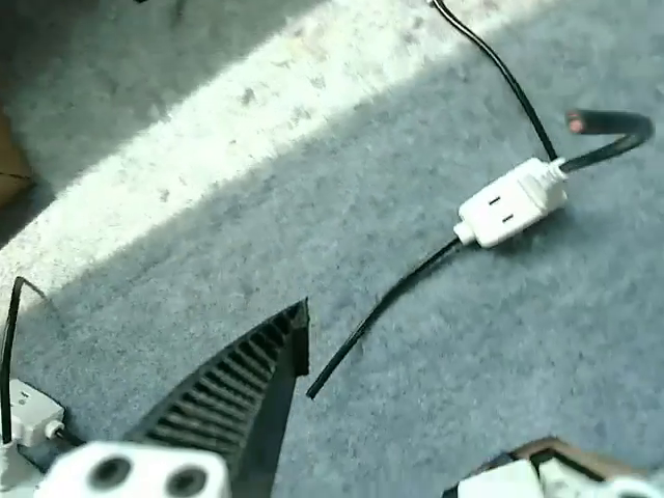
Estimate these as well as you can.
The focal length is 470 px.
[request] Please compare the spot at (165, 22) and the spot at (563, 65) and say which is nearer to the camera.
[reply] spot at (563, 65)
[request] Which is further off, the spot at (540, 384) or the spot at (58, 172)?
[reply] spot at (58, 172)
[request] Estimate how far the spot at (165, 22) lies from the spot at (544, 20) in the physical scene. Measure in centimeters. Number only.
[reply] 22.5
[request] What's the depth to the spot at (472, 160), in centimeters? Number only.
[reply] 25.7
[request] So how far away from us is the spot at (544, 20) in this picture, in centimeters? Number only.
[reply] 24.8
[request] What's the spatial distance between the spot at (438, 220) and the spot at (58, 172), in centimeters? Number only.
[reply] 25.3
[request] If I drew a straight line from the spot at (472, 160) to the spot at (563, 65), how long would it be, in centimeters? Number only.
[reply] 6.5
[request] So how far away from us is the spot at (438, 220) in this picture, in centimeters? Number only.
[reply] 26.3
